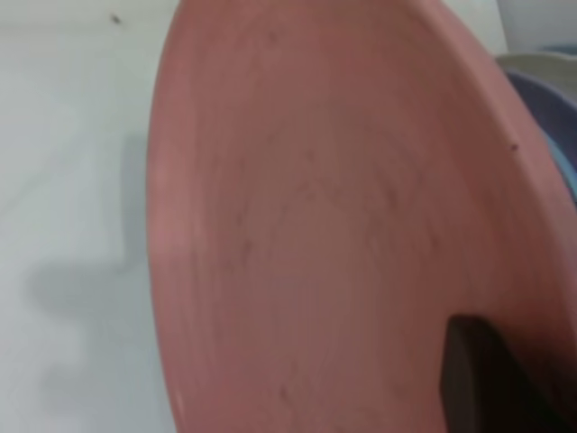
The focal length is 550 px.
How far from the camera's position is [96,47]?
0.360 metres

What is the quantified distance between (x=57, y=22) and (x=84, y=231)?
134 mm

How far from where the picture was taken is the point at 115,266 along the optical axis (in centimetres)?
35.3

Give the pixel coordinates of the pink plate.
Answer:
(325, 225)

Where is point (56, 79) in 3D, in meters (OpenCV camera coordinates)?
(-0.143, -0.089, 0.348)

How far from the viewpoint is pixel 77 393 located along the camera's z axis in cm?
33.9

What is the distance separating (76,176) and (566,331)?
31.3cm

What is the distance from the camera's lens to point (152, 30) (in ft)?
1.235

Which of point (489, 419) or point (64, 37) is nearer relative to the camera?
point (489, 419)

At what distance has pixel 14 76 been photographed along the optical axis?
338 millimetres

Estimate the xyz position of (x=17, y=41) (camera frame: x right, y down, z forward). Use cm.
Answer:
(-16.4, -11.0, 34.1)

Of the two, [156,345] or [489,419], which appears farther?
[156,345]

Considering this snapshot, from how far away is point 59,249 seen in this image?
341 mm

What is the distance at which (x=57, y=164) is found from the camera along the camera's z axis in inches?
13.55

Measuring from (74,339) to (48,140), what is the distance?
0.124m

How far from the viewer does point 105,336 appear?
347 millimetres

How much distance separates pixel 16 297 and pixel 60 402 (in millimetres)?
69
